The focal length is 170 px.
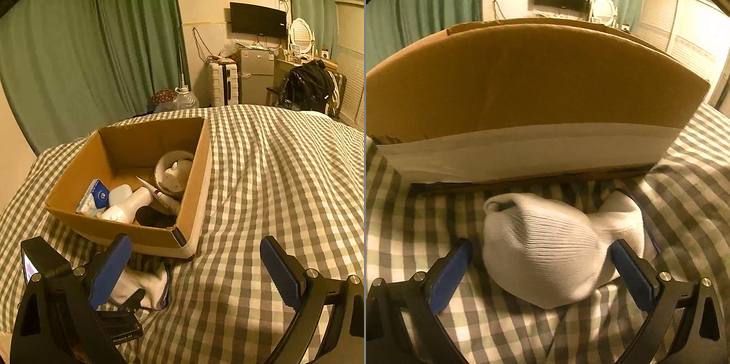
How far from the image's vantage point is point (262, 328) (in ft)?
0.261

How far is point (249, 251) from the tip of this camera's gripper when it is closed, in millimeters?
80

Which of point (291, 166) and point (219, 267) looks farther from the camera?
point (291, 166)

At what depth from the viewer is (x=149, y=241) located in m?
0.166

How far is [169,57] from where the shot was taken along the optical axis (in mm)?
1737

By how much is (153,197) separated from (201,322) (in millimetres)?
214

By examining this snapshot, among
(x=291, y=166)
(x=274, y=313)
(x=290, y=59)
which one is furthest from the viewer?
(x=290, y=59)

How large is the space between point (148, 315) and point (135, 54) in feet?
7.764

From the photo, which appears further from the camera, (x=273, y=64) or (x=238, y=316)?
(x=273, y=64)

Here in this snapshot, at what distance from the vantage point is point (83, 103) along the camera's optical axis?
114.2cm

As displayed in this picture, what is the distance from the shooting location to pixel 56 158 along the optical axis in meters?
0.356

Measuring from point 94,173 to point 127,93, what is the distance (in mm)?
2065

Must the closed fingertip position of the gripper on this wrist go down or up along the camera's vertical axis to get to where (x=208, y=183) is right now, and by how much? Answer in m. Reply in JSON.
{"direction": "up", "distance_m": 0.038}

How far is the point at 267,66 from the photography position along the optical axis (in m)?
1.378

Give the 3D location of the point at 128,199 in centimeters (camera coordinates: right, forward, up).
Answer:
(-8.8, 27.0, -2.8)

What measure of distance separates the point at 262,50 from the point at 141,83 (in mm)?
1504

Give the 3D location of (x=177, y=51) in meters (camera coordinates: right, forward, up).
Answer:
(-0.088, 1.687, 1.603)

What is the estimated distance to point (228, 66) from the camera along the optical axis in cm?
139.0

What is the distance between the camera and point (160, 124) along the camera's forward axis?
27.4 cm

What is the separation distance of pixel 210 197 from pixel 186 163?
0.070 meters

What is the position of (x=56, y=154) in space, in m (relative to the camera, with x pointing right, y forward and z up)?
(-0.339, 0.371, 0.077)

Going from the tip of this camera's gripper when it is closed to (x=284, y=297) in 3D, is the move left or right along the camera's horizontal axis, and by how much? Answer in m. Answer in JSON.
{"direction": "right", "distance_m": 0.039}

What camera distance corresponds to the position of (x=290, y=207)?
0.190 metres

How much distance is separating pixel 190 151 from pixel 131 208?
0.458 ft

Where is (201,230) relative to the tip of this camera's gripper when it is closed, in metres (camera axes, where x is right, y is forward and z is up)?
(0.017, 0.121, -0.030)

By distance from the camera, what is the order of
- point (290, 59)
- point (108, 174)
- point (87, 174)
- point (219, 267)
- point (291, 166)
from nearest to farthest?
1. point (219, 267)
2. point (291, 166)
3. point (87, 174)
4. point (108, 174)
5. point (290, 59)

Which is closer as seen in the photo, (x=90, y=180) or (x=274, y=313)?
(x=274, y=313)
